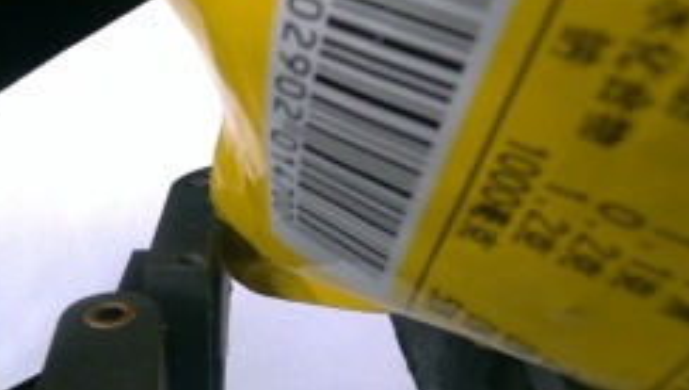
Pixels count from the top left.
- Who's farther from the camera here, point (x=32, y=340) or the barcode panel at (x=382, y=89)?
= point (x=32, y=340)
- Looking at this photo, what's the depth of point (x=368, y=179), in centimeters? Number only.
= 5.8
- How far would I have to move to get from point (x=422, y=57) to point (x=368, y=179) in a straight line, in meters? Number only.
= 0.014
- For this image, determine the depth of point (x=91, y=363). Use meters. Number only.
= 0.063
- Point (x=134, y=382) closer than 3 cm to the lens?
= no
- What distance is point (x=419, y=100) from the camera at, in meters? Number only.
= 0.051
